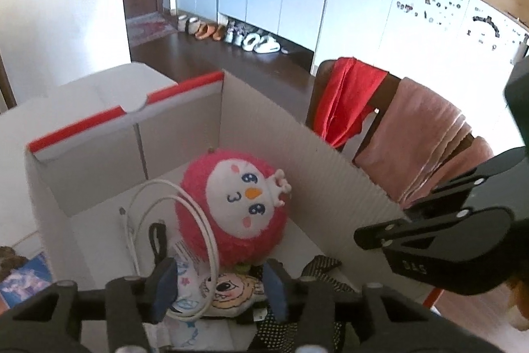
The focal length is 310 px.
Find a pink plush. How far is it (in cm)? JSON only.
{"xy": [237, 189], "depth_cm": 20.9}
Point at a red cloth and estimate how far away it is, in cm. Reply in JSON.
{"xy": [342, 111], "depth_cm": 48.9}
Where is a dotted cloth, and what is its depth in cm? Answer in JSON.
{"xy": [273, 335], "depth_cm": 20.5}
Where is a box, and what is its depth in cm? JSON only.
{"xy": [84, 171], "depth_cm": 24.2}
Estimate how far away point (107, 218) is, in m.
0.27
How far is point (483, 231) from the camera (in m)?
0.09
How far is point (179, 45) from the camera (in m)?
1.99
